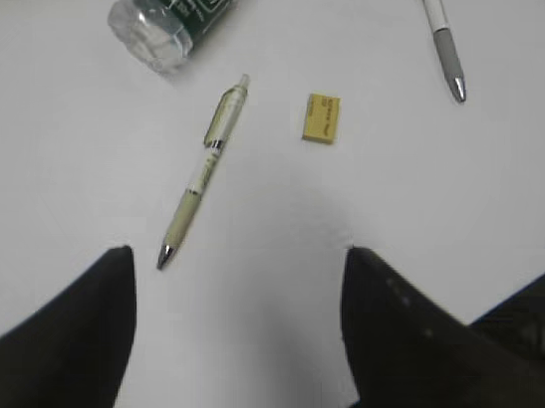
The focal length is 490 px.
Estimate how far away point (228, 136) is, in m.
0.347
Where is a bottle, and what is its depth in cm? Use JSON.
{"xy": [160, 17], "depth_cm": 31.8}
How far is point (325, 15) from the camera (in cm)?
36.9
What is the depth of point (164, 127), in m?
0.351
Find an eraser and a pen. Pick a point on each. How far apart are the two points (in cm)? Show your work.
Eraser: at (322, 116), depth ≈ 33.7 cm
Pen: at (231, 103), depth ≈ 34.6 cm
Gap across the image ≈ 6.3 cm
Depth gap = 34.6 - 33.7 = 0.9 cm
Total distance = √(gap across the image² + depth gap²) = √(6.3² + 0.9²) = 6.4 cm
